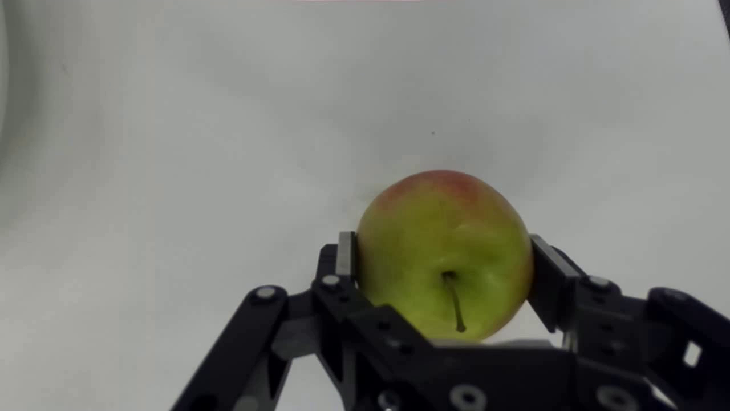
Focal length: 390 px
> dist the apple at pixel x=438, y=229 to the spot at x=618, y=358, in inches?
2.5
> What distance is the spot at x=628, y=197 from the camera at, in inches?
7.8
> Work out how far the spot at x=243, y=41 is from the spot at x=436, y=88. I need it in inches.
3.5
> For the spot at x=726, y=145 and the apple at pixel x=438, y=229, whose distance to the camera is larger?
spot at x=726, y=145
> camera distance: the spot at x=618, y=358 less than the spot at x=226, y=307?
yes
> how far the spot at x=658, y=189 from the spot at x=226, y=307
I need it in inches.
9.0
